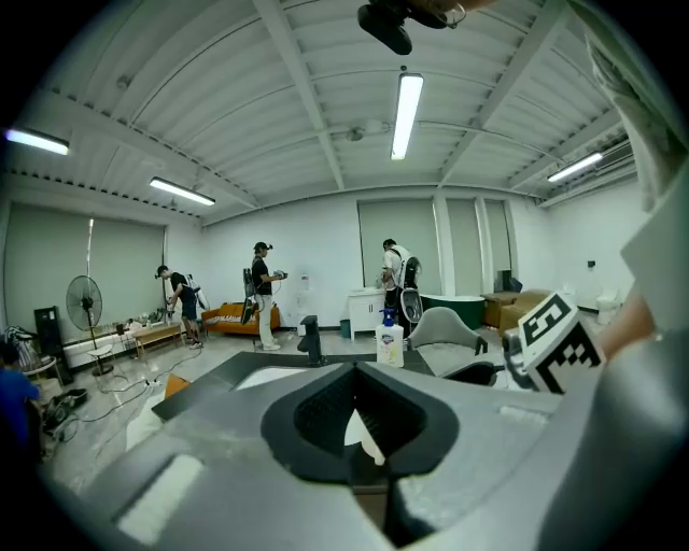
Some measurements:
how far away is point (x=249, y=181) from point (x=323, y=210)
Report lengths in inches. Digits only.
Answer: 56.7
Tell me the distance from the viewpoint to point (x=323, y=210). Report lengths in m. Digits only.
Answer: 2.982
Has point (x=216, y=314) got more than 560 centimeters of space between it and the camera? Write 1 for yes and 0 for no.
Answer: 0
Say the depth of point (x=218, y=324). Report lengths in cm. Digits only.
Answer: 271.2
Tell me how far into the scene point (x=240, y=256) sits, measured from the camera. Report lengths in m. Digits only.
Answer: 3.209
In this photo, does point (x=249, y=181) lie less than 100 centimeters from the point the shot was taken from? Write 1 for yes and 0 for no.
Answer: 0
